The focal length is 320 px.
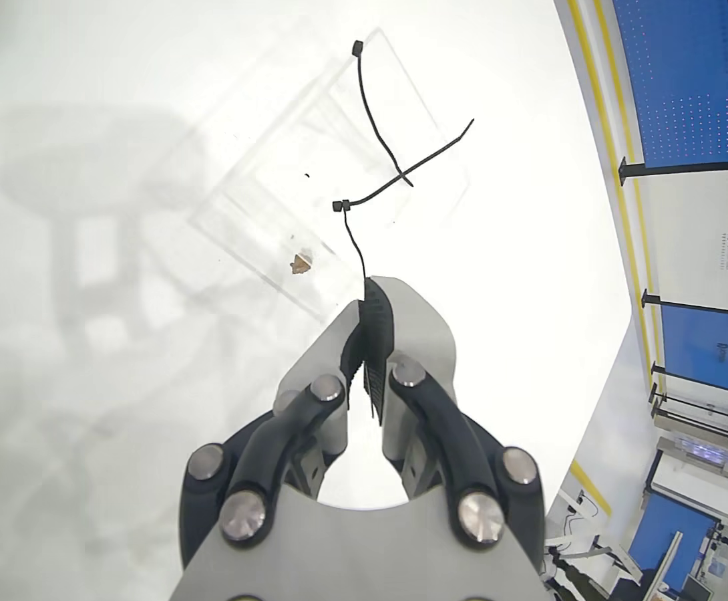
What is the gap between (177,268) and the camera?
0.488ft

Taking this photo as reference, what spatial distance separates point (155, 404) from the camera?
155 mm

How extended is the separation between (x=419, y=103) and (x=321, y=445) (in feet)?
0.738

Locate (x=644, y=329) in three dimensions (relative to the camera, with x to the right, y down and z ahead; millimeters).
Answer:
(2670, 303, 2926)

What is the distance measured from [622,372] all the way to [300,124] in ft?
11.286

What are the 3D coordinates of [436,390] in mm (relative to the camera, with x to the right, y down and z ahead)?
(17, 23, 81)

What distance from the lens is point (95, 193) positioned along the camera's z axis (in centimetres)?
12.5

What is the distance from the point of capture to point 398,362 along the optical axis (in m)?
0.089

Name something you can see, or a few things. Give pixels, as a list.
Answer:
- zip tie (403, 174)
- clear plate (269, 195)

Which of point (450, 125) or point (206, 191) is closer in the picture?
point (206, 191)

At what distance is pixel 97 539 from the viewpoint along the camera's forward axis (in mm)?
149

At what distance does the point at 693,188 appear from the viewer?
1.806m

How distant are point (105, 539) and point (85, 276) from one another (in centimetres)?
12.5

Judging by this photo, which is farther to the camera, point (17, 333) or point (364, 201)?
point (364, 201)

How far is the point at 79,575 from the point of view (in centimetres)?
14.7

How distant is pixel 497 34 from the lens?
0.823ft

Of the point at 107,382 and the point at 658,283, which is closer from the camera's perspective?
the point at 107,382

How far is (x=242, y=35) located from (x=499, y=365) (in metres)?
0.347
